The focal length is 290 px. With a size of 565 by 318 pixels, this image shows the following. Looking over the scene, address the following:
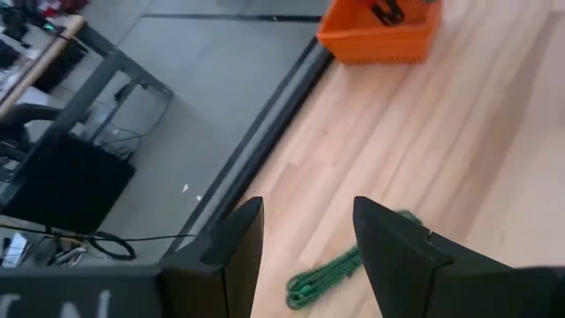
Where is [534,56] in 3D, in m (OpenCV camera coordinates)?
(0.280, -0.117, 0.318)

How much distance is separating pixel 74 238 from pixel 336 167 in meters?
2.390

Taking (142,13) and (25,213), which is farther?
(142,13)

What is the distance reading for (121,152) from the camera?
8.226ft

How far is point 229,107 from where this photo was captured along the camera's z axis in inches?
80.82

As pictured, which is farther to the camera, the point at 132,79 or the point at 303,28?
the point at 132,79

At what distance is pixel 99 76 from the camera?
7.018 ft

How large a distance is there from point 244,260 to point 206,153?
1942 mm

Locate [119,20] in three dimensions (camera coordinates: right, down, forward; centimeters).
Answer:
(-258.7, -220.2, 442.3)

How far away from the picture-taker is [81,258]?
2.064 meters

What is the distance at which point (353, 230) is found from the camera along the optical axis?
1.080 feet

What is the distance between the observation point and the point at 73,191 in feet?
6.506

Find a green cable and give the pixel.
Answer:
(328, 276)

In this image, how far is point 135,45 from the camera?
367.2cm

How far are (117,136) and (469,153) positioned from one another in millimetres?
2964

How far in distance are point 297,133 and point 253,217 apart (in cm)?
36.0

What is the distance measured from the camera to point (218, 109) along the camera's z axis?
2116 mm

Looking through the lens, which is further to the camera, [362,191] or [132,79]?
[132,79]
